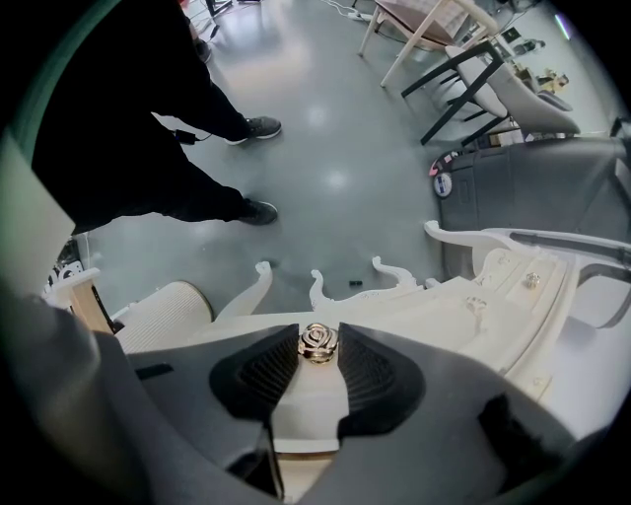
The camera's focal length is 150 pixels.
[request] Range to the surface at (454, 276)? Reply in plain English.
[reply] Looks like 81.0 centimeters.
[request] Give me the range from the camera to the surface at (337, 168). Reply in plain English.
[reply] The surface at (337, 168) sits about 69.4 centimeters away.
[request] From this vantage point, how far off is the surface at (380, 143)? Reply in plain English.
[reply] The depth is 67.4 centimeters.
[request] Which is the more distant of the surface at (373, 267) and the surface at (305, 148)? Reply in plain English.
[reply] The surface at (373, 267) is the farther one.
